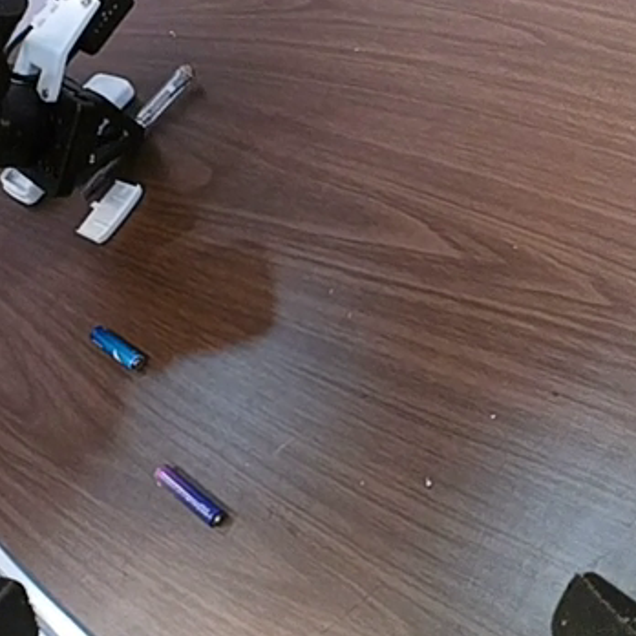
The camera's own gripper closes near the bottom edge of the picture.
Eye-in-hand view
I need to center on the purple battery at (x=170, y=477). Shift left or right?
A. left
B. right
Answer: A
How far must the fingertips go to be at the blue battery at (x=105, y=340)?
A. 4.7 cm
B. 28.9 cm
C. 15.8 cm
D. 8.6 cm
Answer: B
